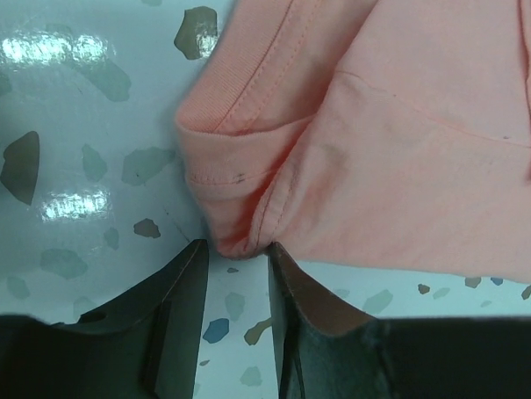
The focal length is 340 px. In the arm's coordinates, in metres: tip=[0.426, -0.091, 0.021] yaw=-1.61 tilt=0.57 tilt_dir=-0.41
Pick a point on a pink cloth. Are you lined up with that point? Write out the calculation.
Pink cloth: at (354, 130)
Going straight down, the gripper lands at: (236, 246)
Error right in the image: about 0.051 m
Error up in the image: about 0.049 m
Image right, in the arm's axes = (cos(yaw), sin(yaw)) = (cos(-1.61), sin(-1.61)) = (-0.039, -0.999)
Image up, in the arm's axes = (-sin(yaw), cos(yaw)) = (0.999, -0.039)
Move = error right * image right + error up * image up = 0.051 * (-0.039, -0.999) + 0.049 * (0.999, -0.039) = (0.047, -0.053) m
Goal = tip + move = (0.426, -0.091) + (0.047, -0.053) = (0.473, -0.144) m
Length of the move = sqrt(0.047^2 + (-0.053)^2) = 0.071 m
Lined up (within 0.02 m)? 0.071 >= 0.02, so no
